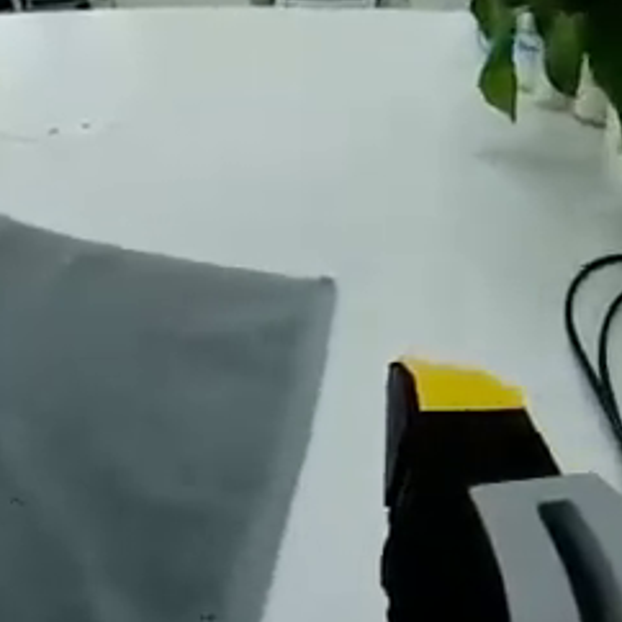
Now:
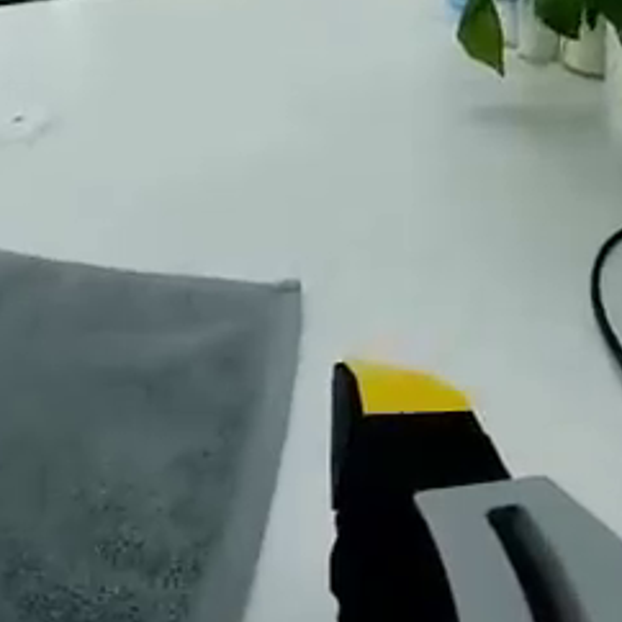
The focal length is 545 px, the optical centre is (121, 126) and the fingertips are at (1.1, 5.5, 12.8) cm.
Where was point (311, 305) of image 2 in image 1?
[342, 301]
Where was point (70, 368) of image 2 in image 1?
[137, 340]
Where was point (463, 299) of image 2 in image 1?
[461, 305]
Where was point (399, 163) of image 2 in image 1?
[417, 189]
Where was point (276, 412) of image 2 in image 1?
[306, 401]
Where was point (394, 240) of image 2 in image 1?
[409, 253]
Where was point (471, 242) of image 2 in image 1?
[471, 259]
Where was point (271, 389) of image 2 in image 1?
[303, 377]
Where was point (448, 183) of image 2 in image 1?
[456, 209]
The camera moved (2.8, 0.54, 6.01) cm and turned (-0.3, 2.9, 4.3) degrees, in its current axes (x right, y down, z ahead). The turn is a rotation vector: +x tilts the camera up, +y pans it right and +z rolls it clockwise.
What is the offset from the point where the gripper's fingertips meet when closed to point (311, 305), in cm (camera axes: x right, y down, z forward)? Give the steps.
Same point in image 1: (342, 301)
Lens distortion: too large to triangulate
Depth by eye ≈ 22.2 cm
Right of the camera ≈ 8.5 cm
Down from the camera ≈ 8.0 cm
From the fingertips = (right, down, depth) - fingertips = (8.5, 8.0, 22.2) - (1.1, 5.5, 12.8) = (7.4, 2.5, 9.4) cm
Between the fingers? no
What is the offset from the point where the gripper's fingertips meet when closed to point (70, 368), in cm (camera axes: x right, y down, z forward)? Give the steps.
Same point in image 1: (137, 340)
Lens distortion: too large to triangulate
Depth by eye ≈ 21.7 cm
Right of the camera ≈ -2.2 cm
Down from the camera ≈ 10.4 cm
From the fingertips = (right, down, depth) - fingertips = (-2.2, 10.4, 21.7) - (1.1, 5.5, 12.8) = (-3.3, 4.9, 8.9) cm
Between the fingers? no
